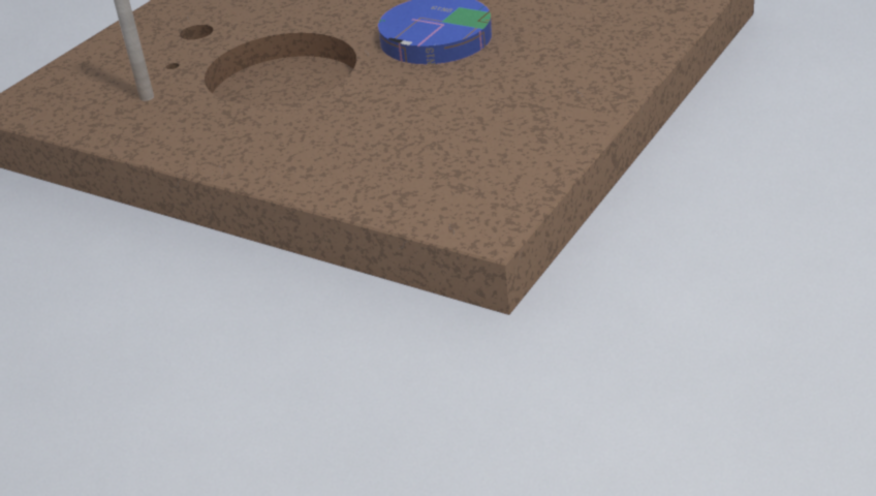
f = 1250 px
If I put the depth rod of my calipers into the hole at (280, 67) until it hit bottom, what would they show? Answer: 0.4 inches
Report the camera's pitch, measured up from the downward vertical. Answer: 55°
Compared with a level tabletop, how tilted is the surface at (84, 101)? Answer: 0°
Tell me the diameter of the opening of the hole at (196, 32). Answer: 0.5 inches
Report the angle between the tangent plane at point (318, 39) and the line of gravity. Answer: 1°
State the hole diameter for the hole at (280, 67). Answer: 2.0 inches
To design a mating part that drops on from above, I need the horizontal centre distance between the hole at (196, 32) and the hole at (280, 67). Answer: 1.8 inches
